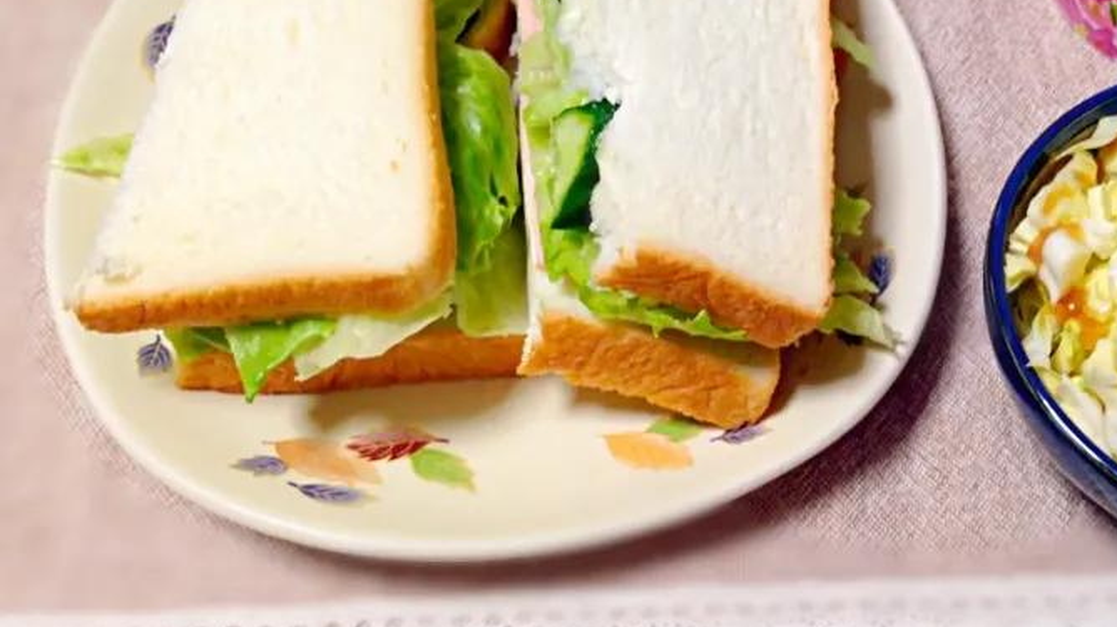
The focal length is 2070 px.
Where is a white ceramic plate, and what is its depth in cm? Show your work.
Position in the image: (487, 427)
Endpoints: (79, 380), (928, 313)
Size in the image = √((928 - 79)² + (380 - 313)²) = 852 px
Physical size ≈ 16.9 cm
Distance from the camera = focal length · physical size / size in the image = 2070 · 16.9 / 852 = 41.1 cm
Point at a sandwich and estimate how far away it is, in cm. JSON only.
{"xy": [673, 91], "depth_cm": 42.0}
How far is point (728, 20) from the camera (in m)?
0.434
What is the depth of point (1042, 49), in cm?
48.3
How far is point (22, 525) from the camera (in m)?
0.414
